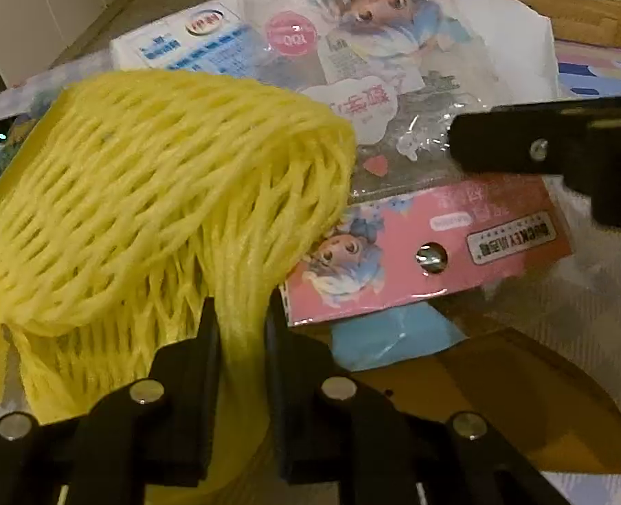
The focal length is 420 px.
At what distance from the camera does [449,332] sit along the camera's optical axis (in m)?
0.126

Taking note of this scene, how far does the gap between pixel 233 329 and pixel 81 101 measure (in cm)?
8.9

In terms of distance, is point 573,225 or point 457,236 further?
point 573,225

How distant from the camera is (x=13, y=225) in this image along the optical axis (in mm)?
100

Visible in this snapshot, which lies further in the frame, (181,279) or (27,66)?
(27,66)

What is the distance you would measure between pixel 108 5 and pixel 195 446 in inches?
76.80

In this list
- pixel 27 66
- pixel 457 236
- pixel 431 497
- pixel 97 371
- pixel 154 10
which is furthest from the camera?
pixel 154 10

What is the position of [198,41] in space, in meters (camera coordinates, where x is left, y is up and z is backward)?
(0.049, 0.095, -0.169)

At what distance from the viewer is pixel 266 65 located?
0.165 metres

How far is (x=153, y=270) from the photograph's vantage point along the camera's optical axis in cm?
10.1

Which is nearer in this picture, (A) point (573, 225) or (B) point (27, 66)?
(A) point (573, 225)

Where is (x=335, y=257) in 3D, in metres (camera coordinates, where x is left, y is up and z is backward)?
(-0.007, -0.002, -0.121)

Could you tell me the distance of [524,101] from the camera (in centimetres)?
19.3

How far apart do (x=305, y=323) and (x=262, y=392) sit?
23 millimetres

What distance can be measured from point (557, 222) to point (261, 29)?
0.485 feet

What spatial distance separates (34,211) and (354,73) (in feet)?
0.407

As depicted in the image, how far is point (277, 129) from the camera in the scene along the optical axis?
111mm

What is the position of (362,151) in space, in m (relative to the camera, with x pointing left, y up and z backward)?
(-0.017, 0.032, -0.134)

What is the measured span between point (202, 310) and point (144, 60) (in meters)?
0.122

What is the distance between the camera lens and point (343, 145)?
0.124m

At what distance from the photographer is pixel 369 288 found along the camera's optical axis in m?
0.118

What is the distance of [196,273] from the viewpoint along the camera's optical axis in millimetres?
107

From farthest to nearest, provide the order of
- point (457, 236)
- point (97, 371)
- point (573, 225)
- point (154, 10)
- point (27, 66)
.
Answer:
point (154, 10)
point (27, 66)
point (573, 225)
point (457, 236)
point (97, 371)
